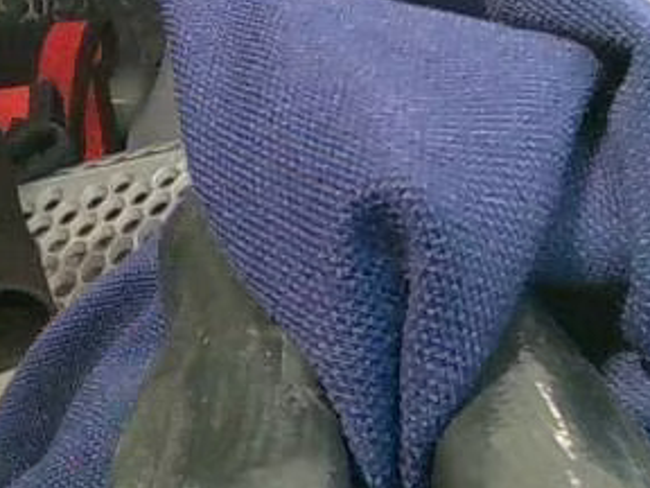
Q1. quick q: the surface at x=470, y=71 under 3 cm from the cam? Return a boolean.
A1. False

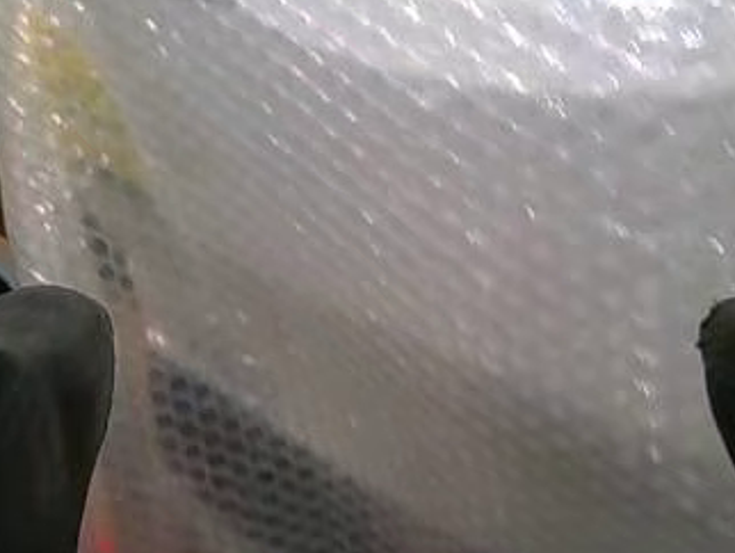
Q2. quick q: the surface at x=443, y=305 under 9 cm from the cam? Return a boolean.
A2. False

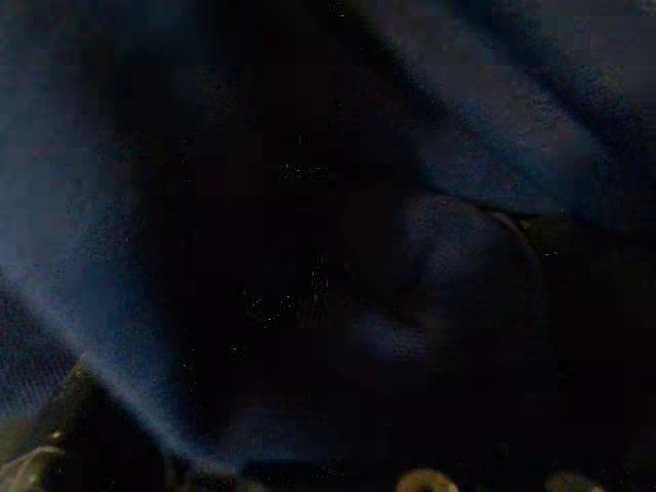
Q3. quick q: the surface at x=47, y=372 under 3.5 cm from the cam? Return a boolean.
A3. False

